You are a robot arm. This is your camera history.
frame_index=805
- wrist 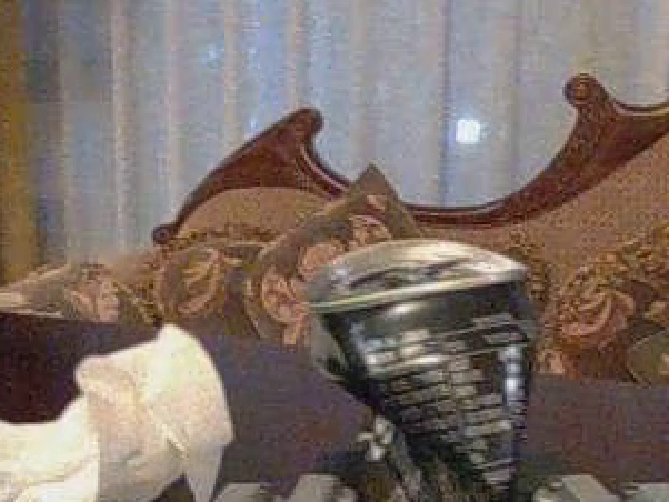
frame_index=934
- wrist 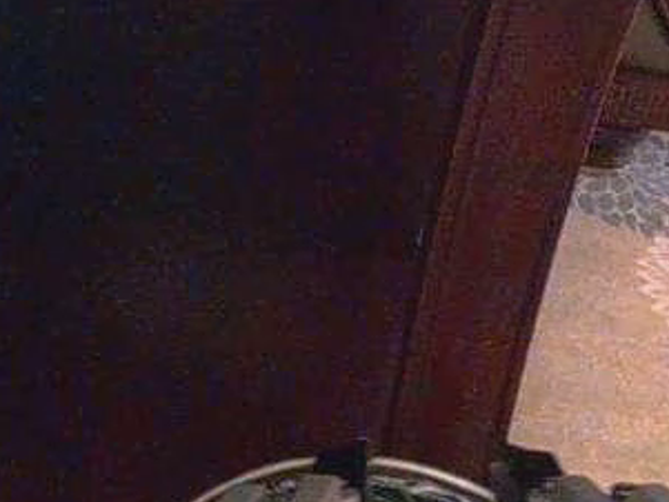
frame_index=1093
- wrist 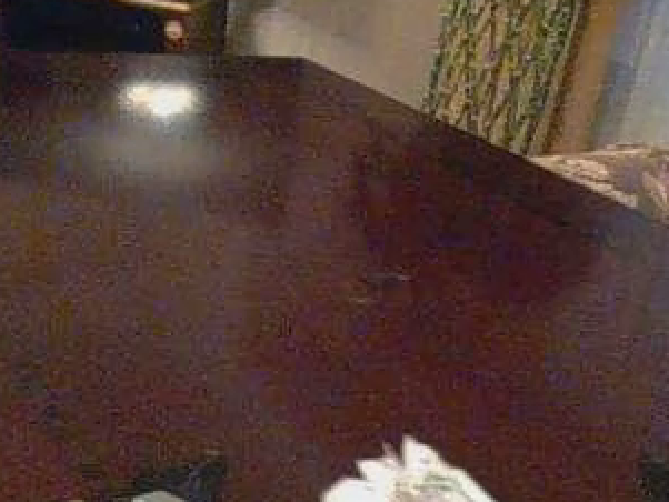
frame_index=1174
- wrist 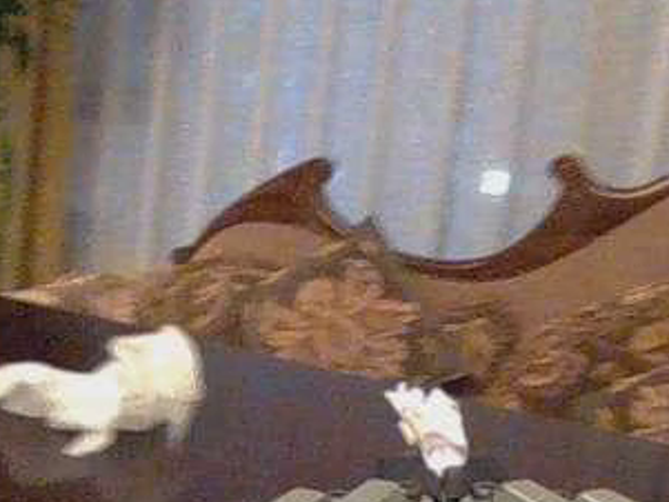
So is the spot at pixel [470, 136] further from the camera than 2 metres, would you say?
yes

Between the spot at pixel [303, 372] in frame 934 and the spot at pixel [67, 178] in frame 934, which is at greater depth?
the spot at pixel [303, 372] in frame 934

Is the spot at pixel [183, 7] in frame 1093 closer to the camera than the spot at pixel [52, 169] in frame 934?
no

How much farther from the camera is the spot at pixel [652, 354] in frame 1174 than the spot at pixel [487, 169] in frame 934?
1.06 metres

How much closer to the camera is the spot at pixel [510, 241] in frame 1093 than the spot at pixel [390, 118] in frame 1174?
2.17 metres

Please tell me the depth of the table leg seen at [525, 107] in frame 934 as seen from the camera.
0.41 metres

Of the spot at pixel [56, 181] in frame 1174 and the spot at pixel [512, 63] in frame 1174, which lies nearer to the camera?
the spot at pixel [512, 63] in frame 1174

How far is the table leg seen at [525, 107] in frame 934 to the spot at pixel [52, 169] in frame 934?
0.22 metres

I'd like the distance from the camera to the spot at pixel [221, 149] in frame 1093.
0.52 metres

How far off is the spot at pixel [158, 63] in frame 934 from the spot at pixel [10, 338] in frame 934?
0.17 metres

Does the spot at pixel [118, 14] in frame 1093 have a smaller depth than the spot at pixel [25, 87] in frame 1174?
yes

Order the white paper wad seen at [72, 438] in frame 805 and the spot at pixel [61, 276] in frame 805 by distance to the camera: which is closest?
the white paper wad seen at [72, 438] in frame 805

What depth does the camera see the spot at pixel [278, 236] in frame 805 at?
1.55 metres

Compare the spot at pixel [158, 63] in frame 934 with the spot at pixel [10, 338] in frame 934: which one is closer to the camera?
the spot at pixel [158, 63] in frame 934

